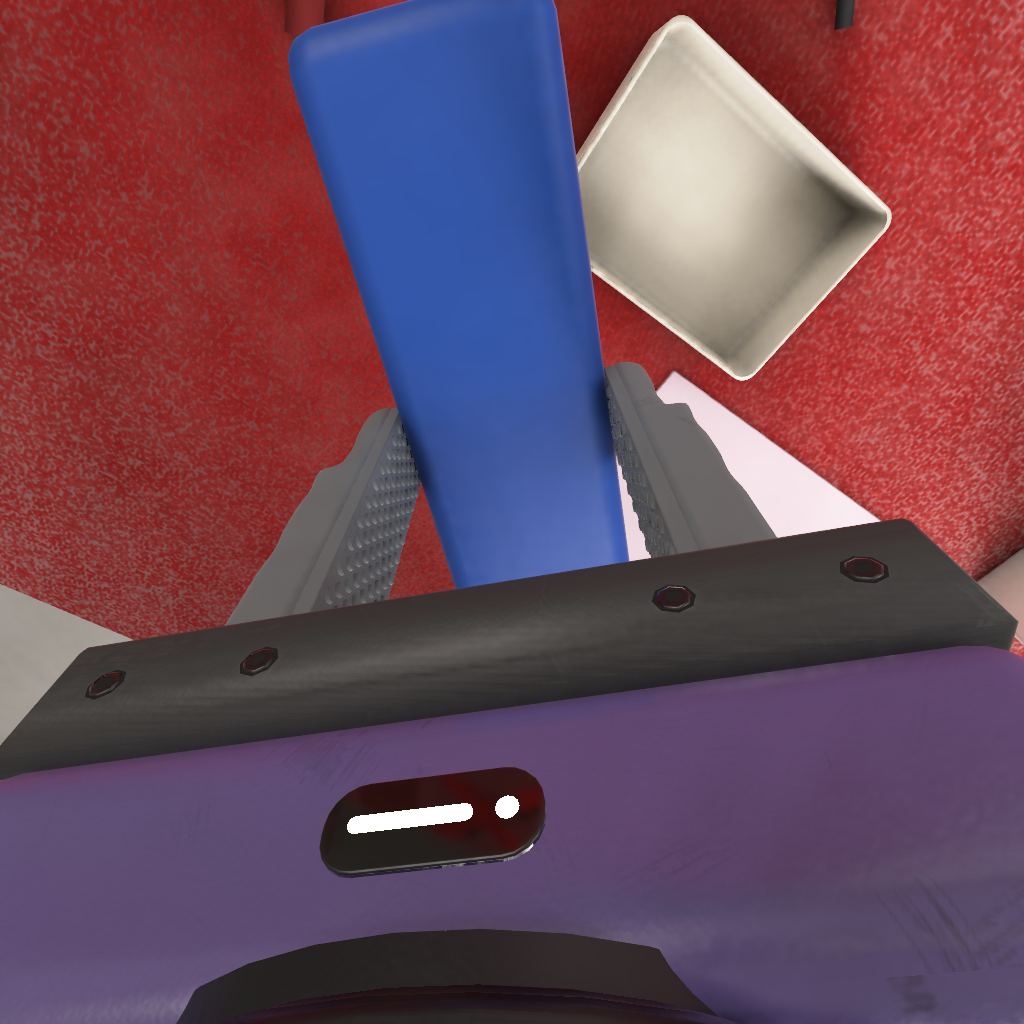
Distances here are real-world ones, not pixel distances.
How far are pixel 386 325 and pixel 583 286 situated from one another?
0.168 feet

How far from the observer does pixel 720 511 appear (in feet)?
0.33

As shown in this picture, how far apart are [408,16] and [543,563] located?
0.14m

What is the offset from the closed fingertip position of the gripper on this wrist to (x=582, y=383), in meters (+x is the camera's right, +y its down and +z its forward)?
(0.020, -0.008, -0.021)

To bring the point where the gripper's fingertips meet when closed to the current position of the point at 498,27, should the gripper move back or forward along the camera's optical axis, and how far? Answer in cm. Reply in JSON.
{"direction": "back", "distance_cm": 6.0}

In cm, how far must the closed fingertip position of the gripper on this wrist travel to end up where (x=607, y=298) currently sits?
29.9

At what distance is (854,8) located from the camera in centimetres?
35.7

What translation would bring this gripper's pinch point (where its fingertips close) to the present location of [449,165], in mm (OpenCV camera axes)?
(-13, -51, -48)

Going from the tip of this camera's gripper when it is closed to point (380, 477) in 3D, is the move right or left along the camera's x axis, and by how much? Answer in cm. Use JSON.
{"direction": "left", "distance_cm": 3.1}

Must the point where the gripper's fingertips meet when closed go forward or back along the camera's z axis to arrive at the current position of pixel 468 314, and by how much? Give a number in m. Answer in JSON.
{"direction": "back", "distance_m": 0.031}

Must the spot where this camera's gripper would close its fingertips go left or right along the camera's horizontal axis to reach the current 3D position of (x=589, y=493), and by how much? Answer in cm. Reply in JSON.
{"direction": "right", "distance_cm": 2.4}

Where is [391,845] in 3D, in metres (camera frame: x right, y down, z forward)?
(-0.010, 0.027, 0.049)

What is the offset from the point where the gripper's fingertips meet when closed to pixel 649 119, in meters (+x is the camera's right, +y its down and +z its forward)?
(0.088, -0.223, 0.200)

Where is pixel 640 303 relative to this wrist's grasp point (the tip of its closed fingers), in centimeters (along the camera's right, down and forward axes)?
(8.6, -11.0, 21.4)

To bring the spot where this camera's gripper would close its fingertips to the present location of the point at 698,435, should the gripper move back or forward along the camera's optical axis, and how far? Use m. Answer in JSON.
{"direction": "back", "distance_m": 0.059}

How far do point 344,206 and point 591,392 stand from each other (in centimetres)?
7.6

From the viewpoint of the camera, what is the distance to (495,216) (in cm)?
14.2

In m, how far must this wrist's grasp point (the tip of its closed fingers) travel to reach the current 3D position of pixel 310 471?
0.38

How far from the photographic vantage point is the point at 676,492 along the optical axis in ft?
0.35

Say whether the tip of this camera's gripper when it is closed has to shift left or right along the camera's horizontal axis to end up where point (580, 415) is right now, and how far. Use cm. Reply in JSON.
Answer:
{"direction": "right", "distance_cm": 2.0}
